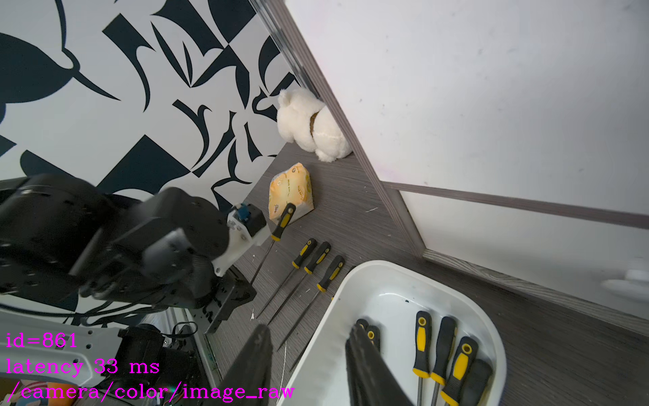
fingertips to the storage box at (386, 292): 239 mm.
